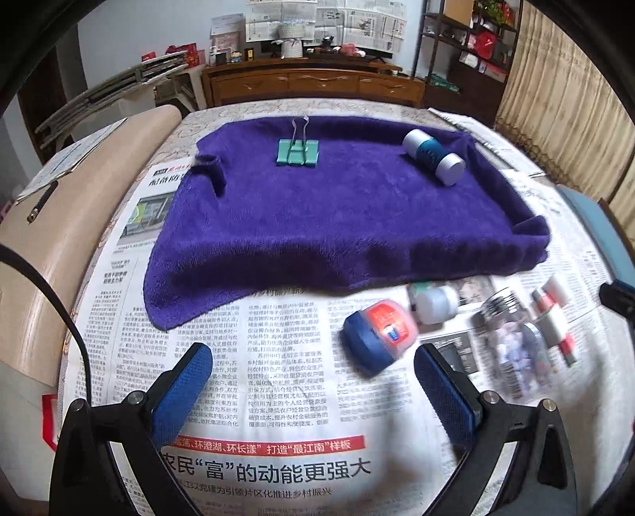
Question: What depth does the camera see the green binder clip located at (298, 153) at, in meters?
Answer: approx. 0.231 m

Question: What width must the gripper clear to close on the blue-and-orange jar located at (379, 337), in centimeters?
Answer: approx. 4.0 cm

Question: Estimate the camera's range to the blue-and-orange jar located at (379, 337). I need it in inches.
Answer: approx. 4.8 in

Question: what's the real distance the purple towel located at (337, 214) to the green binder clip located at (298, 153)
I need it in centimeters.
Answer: approx. 9.3 cm

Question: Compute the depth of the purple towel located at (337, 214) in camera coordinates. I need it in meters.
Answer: approx. 0.195 m

